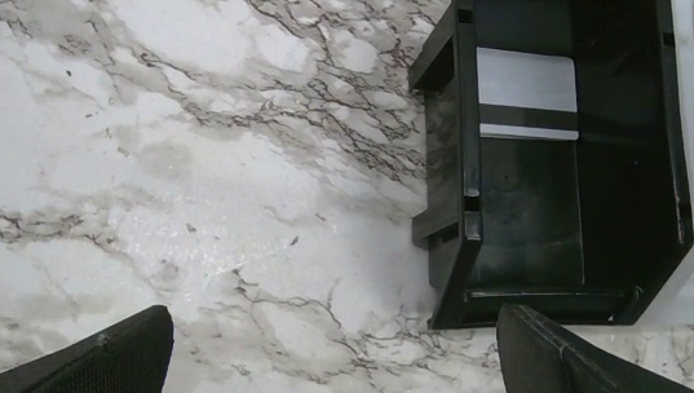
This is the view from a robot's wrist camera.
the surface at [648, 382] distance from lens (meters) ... 0.088
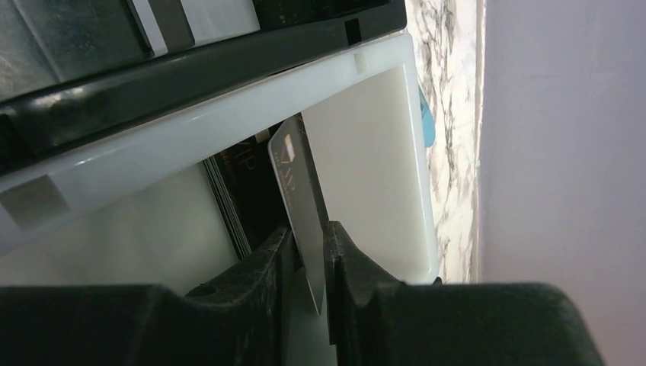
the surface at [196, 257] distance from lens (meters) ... 0.154
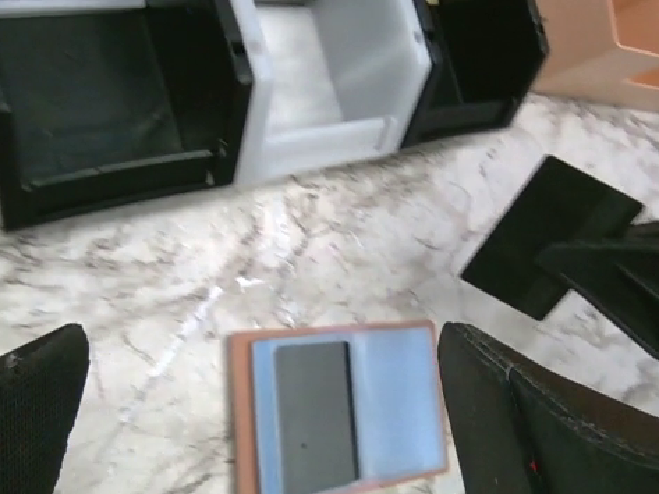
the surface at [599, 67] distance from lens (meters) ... 0.503
